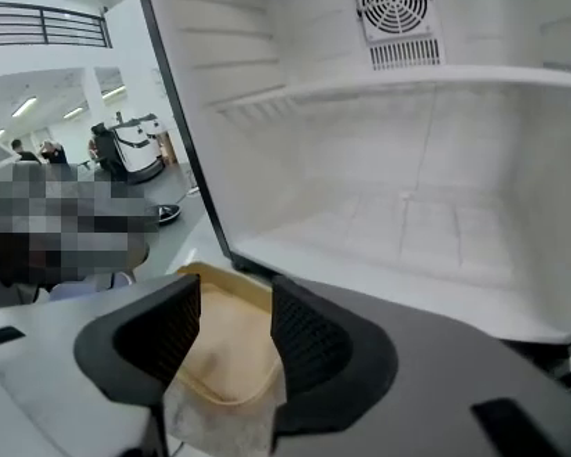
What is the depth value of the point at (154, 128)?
The point at (154, 128) sits about 2.886 metres away.
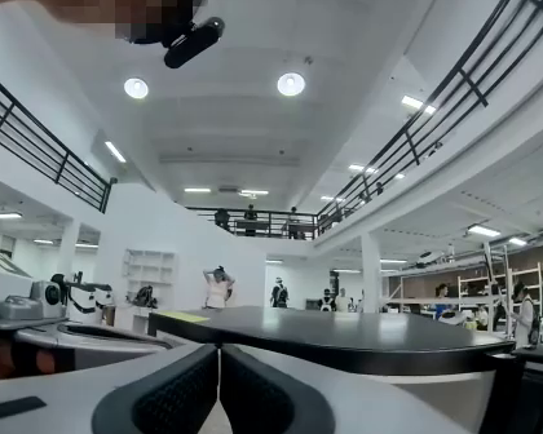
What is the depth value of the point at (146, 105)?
The point at (146, 105) sits about 3.568 metres away.
